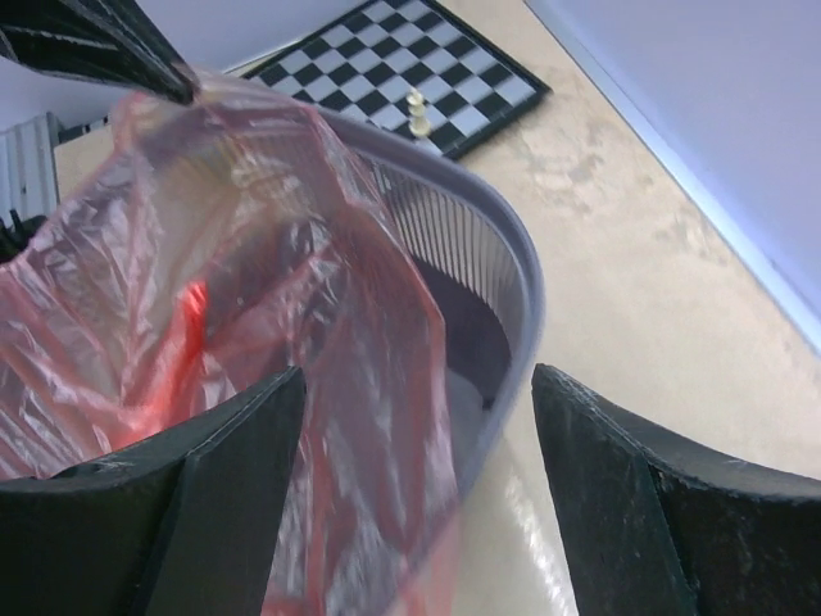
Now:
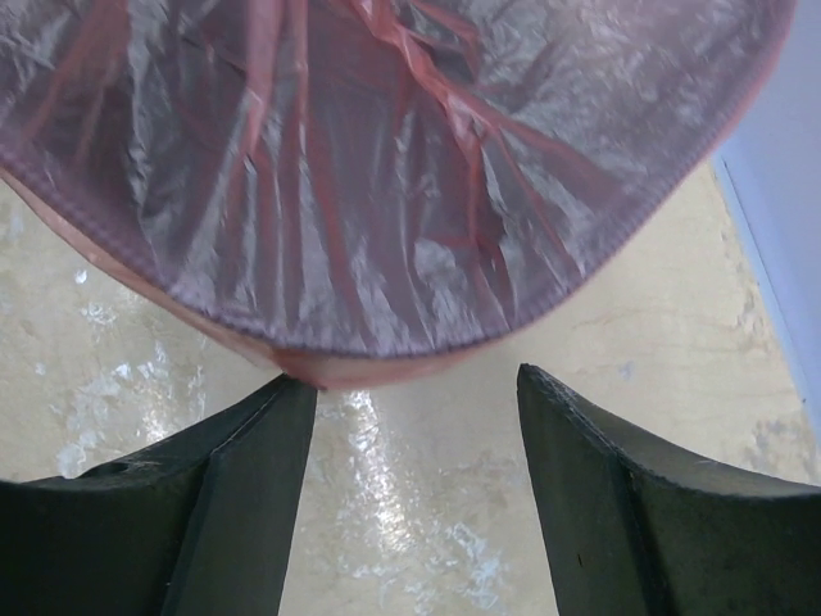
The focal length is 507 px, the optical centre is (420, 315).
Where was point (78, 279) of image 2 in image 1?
hidden
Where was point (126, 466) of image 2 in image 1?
on the gripper
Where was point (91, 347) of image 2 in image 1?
hidden
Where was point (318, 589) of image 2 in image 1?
out of view
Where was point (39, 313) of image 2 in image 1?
hidden
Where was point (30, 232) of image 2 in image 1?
hidden
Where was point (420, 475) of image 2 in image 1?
out of view
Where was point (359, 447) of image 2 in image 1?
out of view
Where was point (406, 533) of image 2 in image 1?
out of view
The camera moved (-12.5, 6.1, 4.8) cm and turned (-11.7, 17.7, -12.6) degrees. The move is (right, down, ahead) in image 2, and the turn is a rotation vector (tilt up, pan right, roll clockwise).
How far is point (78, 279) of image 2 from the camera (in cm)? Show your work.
Match in image 1: hidden, so can't triangulate
Estimated depth ≈ 37.0 cm
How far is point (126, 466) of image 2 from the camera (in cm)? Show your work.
Match in image 1: it moves with the camera, so can't triangulate
Estimated depth ≈ 7.6 cm
